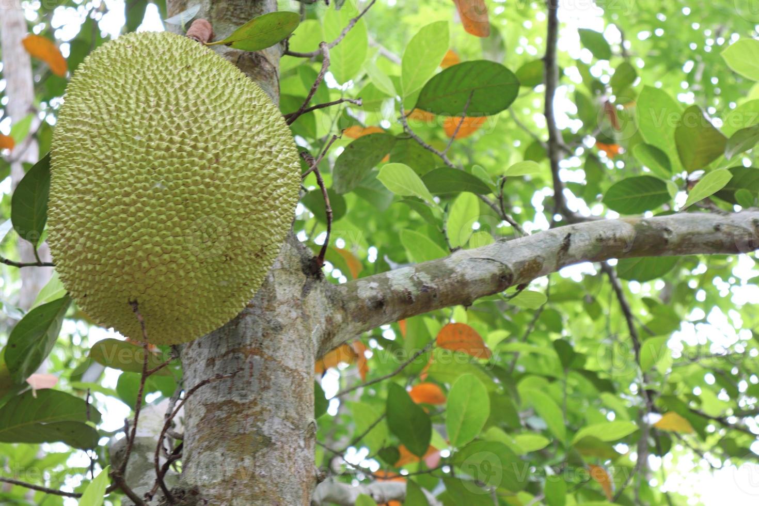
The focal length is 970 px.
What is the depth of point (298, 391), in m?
1.070
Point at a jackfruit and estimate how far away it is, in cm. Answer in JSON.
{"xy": [166, 187], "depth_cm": 103.0}
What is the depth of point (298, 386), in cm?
107.2
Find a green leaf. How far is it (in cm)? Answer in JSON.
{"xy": [467, 85], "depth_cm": 141.4}
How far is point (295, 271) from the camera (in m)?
1.138
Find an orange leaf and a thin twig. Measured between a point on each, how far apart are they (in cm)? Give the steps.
Orange leaf: at (463, 341), depth ~ 155.0 cm
Thin twig: at (390, 374), depth ~ 163.6 cm
Difference across the image ~ 13.2 cm
Depth difference = 163.6 - 155.0 = 8.6 cm
Distance = sqrt(difference across the image**2 + depth difference**2) = sqrt(13.2**2 + 8.6**2) = 15.8 cm
